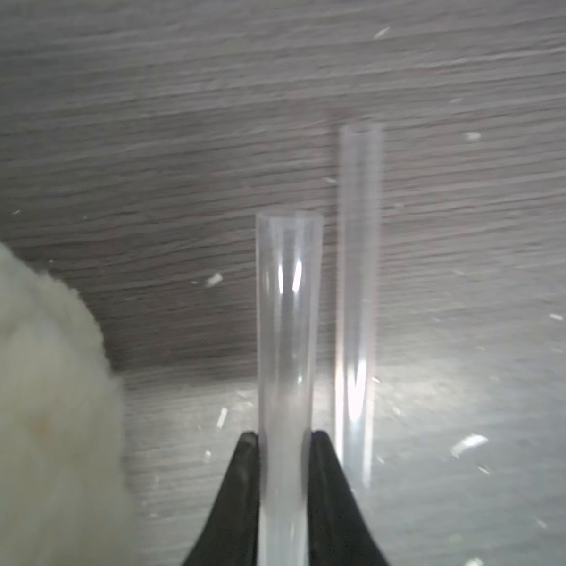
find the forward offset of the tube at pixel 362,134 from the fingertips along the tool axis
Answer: About 75 millimeters, forward only.
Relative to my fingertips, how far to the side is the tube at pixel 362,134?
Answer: For the tube at pixel 362,134: 35 millimeters right.
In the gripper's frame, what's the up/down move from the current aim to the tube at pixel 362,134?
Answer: About 77 millimeters up.
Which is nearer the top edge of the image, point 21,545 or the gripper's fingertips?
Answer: The gripper's fingertips are closer to the top edge than point 21,545.
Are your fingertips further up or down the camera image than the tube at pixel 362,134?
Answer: In the camera image, the fingertips appear further down.
